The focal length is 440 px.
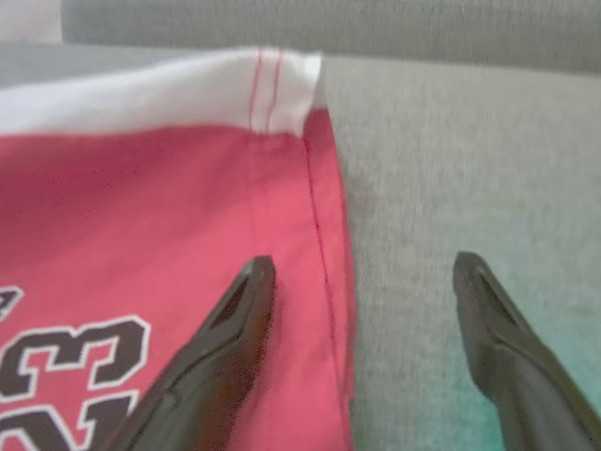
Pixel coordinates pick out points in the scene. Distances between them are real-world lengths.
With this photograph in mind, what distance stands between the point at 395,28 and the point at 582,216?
24.7cm

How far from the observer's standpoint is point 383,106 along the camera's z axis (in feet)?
0.545

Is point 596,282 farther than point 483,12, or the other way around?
point 483,12

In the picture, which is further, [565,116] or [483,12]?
[483,12]

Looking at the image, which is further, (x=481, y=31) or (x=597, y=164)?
(x=481, y=31)

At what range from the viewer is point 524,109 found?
0.161 m

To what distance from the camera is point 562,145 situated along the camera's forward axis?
145 millimetres

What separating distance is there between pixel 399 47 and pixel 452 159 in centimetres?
21.7

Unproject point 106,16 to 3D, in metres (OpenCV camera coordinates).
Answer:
(-0.161, -0.174, 0.393)

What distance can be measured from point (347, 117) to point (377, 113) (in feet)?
0.037

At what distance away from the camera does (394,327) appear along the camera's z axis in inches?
4.09

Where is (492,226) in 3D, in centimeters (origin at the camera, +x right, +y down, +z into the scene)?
(5.6, 0.0, 12.4)

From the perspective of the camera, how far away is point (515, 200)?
0.130m

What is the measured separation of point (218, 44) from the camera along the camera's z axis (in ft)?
1.223

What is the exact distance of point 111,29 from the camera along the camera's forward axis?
39.7 cm

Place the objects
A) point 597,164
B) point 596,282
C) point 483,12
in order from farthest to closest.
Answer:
point 483,12 → point 597,164 → point 596,282

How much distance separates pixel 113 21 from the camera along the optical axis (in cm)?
39.3

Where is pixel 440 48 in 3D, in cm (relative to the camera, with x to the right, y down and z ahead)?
(10.3, -13.2, 32.0)

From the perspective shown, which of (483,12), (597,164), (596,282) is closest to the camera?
(596,282)

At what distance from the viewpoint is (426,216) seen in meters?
0.127

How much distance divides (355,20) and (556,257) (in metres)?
0.271

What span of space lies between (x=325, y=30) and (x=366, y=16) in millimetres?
33
